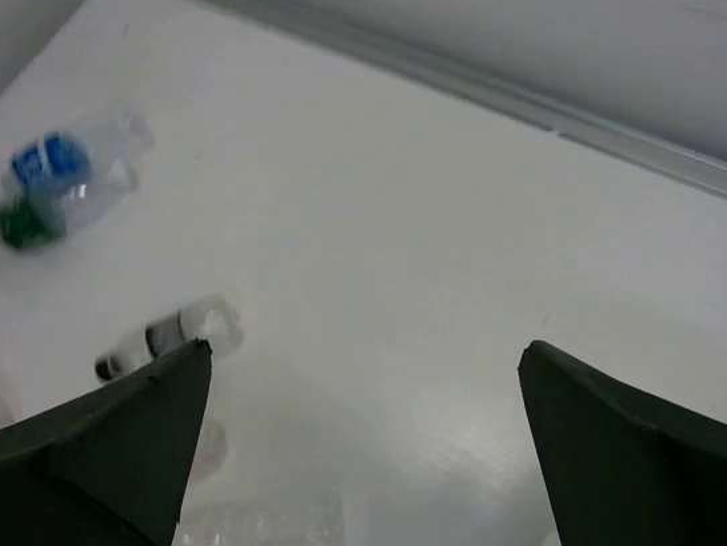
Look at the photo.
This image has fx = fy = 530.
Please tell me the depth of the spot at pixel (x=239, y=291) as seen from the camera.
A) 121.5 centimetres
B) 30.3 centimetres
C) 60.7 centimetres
C
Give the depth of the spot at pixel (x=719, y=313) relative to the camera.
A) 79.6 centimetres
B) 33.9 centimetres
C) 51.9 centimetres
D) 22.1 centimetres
C
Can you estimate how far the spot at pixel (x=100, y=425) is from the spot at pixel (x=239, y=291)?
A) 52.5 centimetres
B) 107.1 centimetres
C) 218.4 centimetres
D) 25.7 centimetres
A
